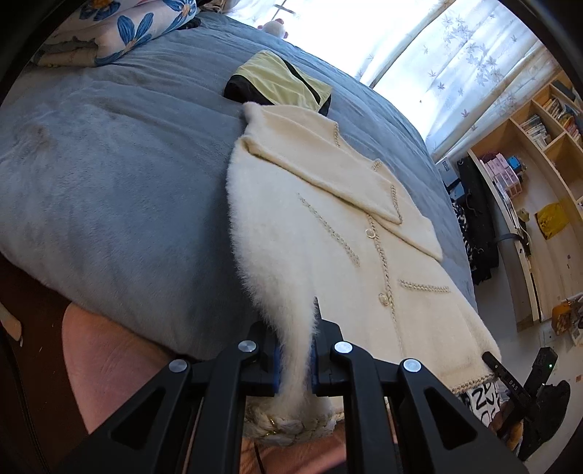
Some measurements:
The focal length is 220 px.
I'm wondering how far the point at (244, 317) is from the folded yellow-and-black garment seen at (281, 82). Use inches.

22.9 inches or so.

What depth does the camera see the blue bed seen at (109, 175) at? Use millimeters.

Looks like 215 millimeters.

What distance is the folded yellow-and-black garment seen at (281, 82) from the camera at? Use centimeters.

49.0 centimeters or so.

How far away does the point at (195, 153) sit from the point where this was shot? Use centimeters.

Estimated at 31.0 centimeters.

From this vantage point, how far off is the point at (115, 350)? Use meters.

I'd estimate 0.162 meters.

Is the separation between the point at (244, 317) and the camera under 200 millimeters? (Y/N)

N

